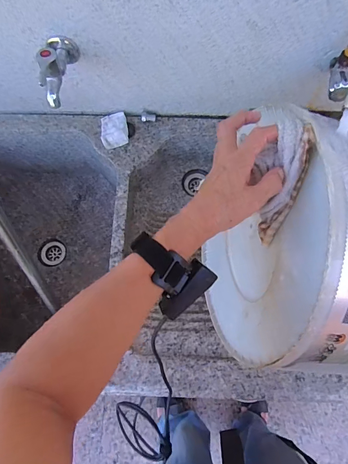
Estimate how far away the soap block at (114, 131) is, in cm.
68.0
